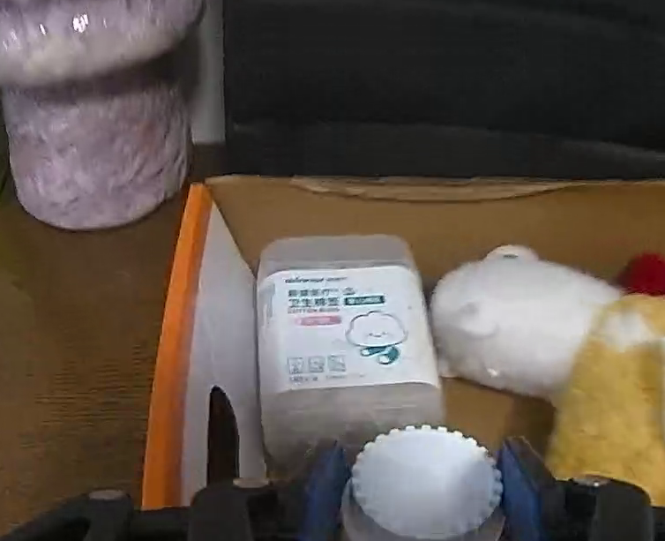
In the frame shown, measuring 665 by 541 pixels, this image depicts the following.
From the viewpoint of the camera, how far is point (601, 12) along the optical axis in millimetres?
261

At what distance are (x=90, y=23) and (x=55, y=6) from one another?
1.8cm

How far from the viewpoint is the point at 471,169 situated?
316 millimetres

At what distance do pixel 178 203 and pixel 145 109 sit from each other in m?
0.06

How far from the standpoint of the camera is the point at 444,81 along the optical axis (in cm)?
29.1

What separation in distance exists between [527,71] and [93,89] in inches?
8.11

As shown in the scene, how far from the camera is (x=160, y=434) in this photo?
0.17 m

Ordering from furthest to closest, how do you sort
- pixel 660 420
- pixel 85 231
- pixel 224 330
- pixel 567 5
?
pixel 85 231 > pixel 567 5 > pixel 224 330 > pixel 660 420

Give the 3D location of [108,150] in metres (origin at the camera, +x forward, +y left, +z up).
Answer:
(0.319, 0.115, 0.061)

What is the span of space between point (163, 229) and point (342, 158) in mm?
105

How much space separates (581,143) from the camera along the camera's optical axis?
0.30 meters

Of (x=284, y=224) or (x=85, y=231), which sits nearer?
(x=284, y=224)

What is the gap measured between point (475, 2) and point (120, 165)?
19.2 centimetres

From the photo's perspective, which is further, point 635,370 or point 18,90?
point 18,90

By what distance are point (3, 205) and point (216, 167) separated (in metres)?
0.14

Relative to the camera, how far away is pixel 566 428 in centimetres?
20.1

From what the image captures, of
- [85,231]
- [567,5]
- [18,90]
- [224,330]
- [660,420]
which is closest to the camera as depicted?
[660,420]

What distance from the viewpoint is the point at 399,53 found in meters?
0.28

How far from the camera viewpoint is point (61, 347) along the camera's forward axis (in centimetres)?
28.4

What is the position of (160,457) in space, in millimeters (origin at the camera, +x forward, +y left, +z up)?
(161, 45, -47)

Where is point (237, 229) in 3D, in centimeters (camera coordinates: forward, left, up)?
(26.5, 3.8, 1.6)

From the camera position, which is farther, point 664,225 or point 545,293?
point 664,225

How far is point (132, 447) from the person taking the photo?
9.68 inches
